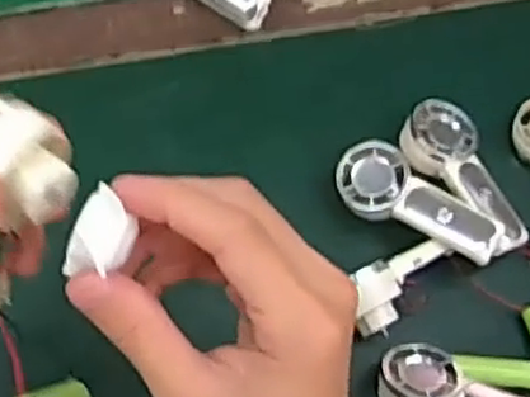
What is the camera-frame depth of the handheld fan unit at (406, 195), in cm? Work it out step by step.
Opposite edges: (341, 155), (486, 264)
Actual size across the line of sight ≈ 9.8 cm
Size in pixels = √((486 - 341)² + (264 - 155)²) = 181 px
Focal length ≈ 900 px
Distance = focal length × actual size / size in pixels = 900 × 9.8 / 181 = 48.7 cm
